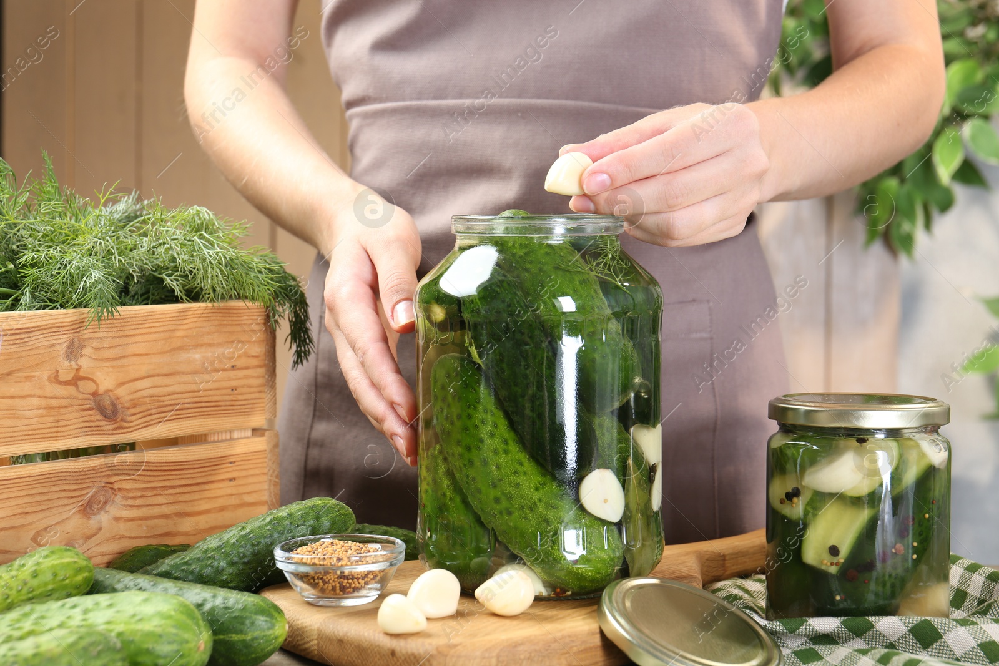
**Work out how long the large glass jar located at [539, 404] is. (in cm) Digits only.**
18.2

**Measure longest side of the gold metal jar lid located at [859, 409]. (in cm) Digits only.**
8.7

**Would a 20 centimeters slot accommodate the small glass jar of pickles located at [858, 505] widthwise? Answer yes or no.**
Yes.

**How broad is the large glass jar located at [539, 404]? (in cm) Digits only.**
11.5

**For the green cucumber located at [517, 486], is its width over 2 centimeters? Answer yes or no.**
Yes.

**The glass bowl located at [339, 568] — real length? (in cm) Digits only.**
6.0

**Estimate how far from the lens the green cucumber located at [517, 486] is. (in cm) Digits only.**
62.8

